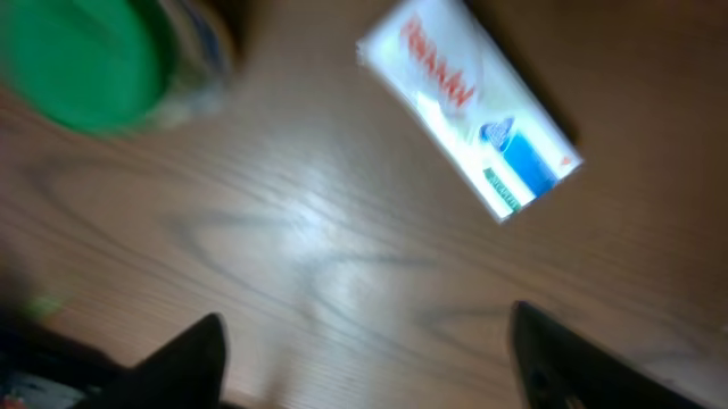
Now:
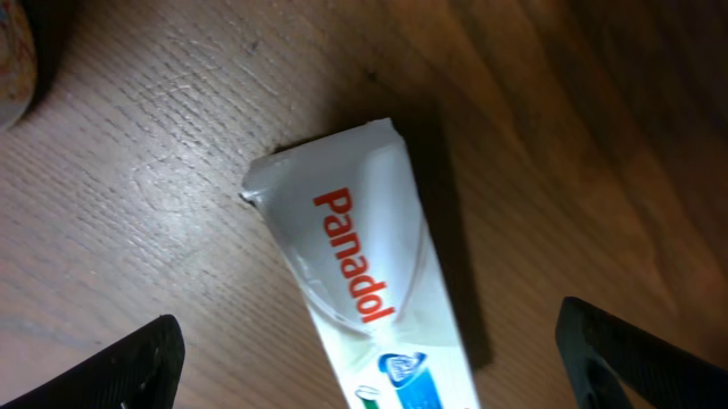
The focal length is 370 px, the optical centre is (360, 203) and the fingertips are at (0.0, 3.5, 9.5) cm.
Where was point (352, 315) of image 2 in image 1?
[449, 103]
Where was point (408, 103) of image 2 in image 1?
out of view
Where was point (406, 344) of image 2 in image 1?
[494, 113]
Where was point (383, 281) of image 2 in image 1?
[460, 69]
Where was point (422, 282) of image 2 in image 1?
[486, 62]
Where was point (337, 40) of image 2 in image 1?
out of view
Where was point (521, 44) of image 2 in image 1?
out of view
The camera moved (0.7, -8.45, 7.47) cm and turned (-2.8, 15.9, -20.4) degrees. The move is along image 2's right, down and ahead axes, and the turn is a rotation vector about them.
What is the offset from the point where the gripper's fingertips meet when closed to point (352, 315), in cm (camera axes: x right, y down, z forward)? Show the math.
Same point in image 1: (449, 103)
Lens distortion: small
Without the rotation = (449, 103) rotated by (2.8, -15.9, 20.4) degrees = (379, 107)
Parallax in y = 107 - 315 = -208 px
Pixels from centre = 107 - 203 = -96 px
Depth = (focal length * move down - pixels from centre * move ahead) / parallax = (370 * (-8.45) - (-96) * 7.47) / (-208) = (-3126.5 - (-717.12)) / (-208) = -2409.38 / (-208) = 11.6 cm
Right of the camera = (x - centre x) * depth / focal length = (352 - 360) * 11.6 / 370 = -0.3 cm
Down from the camera = (y - centre y) * depth / focal length = (315 - 203) * 11.6 / 370 = 3.5 cm
From the fingertips = (right, down, depth) - fingertips = (-0.3, 3.5, 11.6) - (0.0, 3.5, 9.5) = (-0.3, 0.0, 2.1) cm
Is that point where the fingertips would close? no
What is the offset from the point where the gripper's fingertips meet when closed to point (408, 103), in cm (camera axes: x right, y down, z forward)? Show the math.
Same point in image 1: out of view, so can't triangulate
Estimated depth ~ 12.4 cm
Right of the camera = (x - centre x) * depth / focal length = (408 - 360) * 12.4 / 370 = 1.6 cm
Down from the camera = (y - centre y) * depth / focal length = (103 - 203) * 12.4 / 370 = -3.4 cm
From the fingertips = (right, down, depth) - fingertips = (1.6, -3.4, 12.4) - (0.0, 3.5, 9.5) = (1.6, -6.9, 2.9) cm
Is that point where the fingertips would close? no
